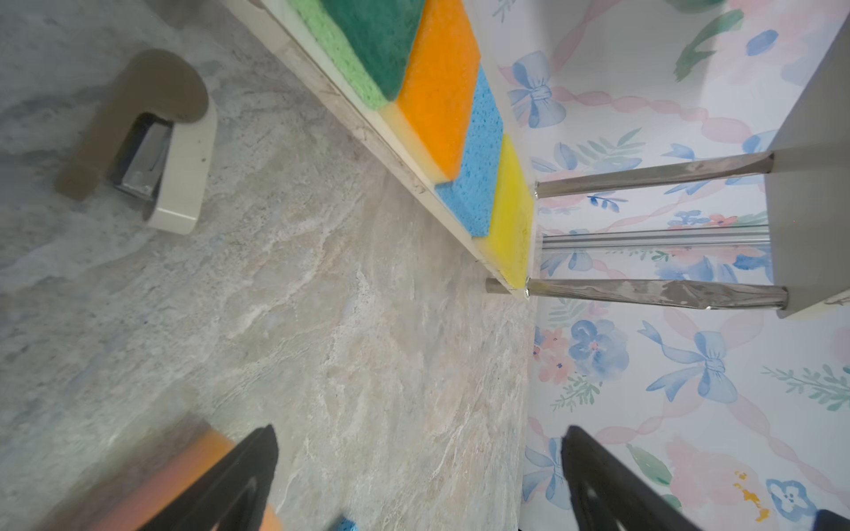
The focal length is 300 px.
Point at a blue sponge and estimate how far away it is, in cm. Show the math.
Pixel: (467, 194)
Opposite edges: (460, 222), (482, 70)
Size in the image = sqrt((482 - 460)**2 + (222 - 70)**2) = 154 px
Physical size ~ 12.8 cm
Distance = focal length * physical size / size in the image = 300 * 12.8 / 154 = 24.9 cm
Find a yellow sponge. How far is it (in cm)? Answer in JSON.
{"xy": [506, 248], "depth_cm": 31.4}
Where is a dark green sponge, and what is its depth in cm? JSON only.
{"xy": [379, 25], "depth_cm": 14.4}
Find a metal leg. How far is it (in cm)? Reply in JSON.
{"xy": [742, 164], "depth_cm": 36.7}
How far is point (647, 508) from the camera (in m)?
0.061
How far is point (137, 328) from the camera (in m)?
0.136
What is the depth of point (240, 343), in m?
0.173
